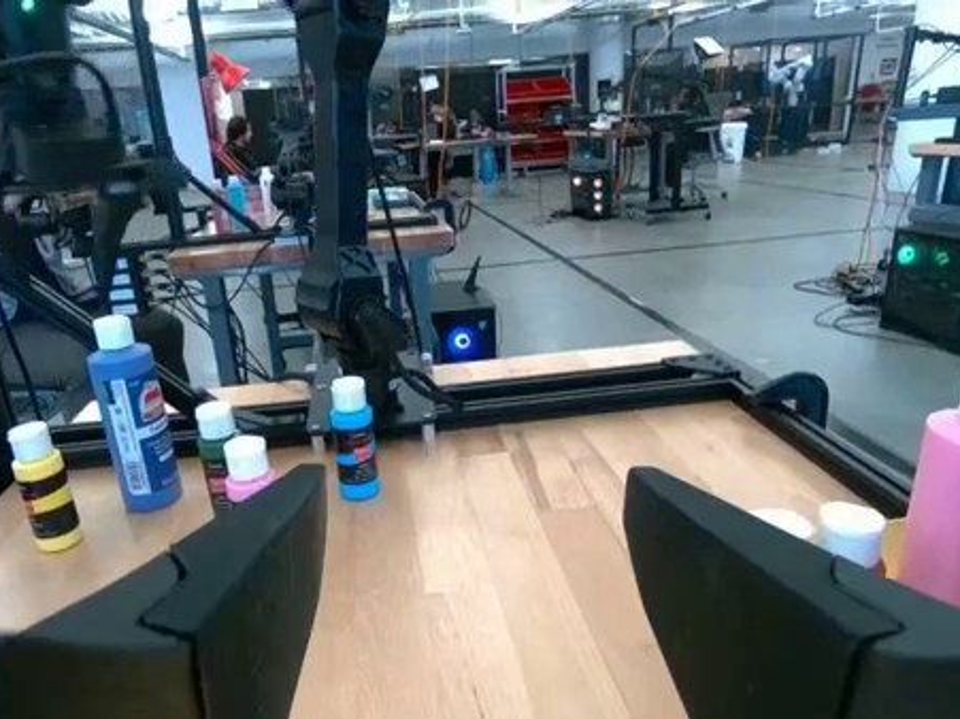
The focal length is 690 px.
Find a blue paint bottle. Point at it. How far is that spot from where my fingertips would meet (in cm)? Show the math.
Where the fingertips would meet: at (485, 495), depth ≈ 10.9 cm
Blue paint bottle: at (120, 364), depth ≈ 54.1 cm
Forward = object depth - fingertip depth = 54.1 - 10.9 = 43.2 cm
Right of the fingertips ≈ -24.4 cm
Down from the fingertips ≈ -2.8 cm
Distance = √(forward² + right² + down²) = √(43.2² + (-24.4)² + (-2.8)²) = 49.7 cm
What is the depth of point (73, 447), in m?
0.681
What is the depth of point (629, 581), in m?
0.448
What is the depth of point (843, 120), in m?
5.516
